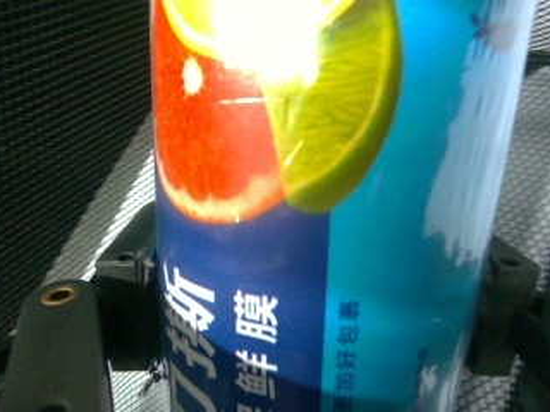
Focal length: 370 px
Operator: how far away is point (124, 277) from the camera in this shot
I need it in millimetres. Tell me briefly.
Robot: The estimated depth of point (124, 277) from the camera is 68 millimetres.
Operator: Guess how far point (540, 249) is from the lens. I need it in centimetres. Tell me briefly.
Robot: Point (540, 249) appears at a camera distance of 15.9 centimetres.
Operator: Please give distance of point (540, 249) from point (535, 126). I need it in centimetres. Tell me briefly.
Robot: Taking depth into account, point (540, 249) and point (535, 126) are 5.9 centimetres apart.
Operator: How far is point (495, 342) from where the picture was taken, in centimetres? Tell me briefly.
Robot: From where the picture was taken, point (495, 342) is about 7.6 centimetres away.
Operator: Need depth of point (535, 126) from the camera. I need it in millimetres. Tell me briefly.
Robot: The distance between the lens and point (535, 126) is 177 millimetres.
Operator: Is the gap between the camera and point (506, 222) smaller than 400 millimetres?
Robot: yes
